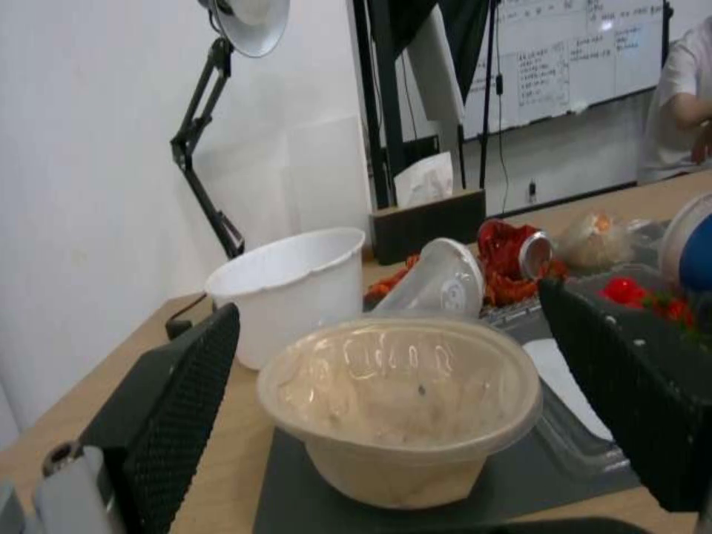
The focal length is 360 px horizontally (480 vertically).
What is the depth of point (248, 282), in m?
0.566
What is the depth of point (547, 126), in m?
2.821
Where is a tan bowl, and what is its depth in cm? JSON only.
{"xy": [401, 400], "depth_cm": 30.3}
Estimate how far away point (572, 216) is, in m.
0.728
